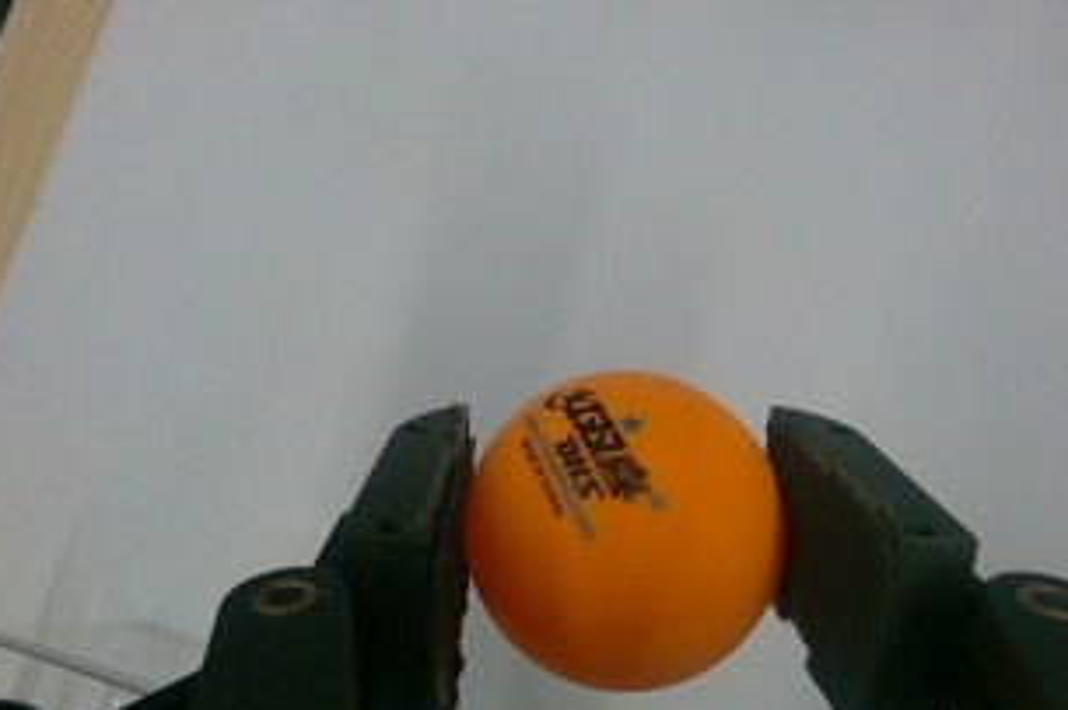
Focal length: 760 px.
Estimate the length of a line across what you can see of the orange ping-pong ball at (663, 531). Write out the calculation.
Physical span ≈ 3.4 cm
Edges: (467, 531), (782, 531)
Span in pixels = 782 - 467 = 315 px
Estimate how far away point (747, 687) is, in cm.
23.5
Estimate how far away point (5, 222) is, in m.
0.373
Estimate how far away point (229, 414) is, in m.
0.302
